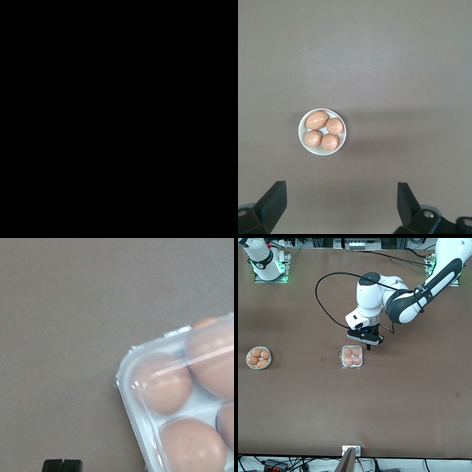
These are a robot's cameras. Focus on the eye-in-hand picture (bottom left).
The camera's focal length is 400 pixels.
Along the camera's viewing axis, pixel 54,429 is 30.8 cm out.
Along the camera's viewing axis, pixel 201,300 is 31.1 cm out.
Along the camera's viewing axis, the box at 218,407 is 26.7 cm out.
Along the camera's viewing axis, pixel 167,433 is 26.7 cm out.
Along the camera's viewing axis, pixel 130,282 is 31.5 cm out.
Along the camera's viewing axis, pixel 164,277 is 31.4 cm out.
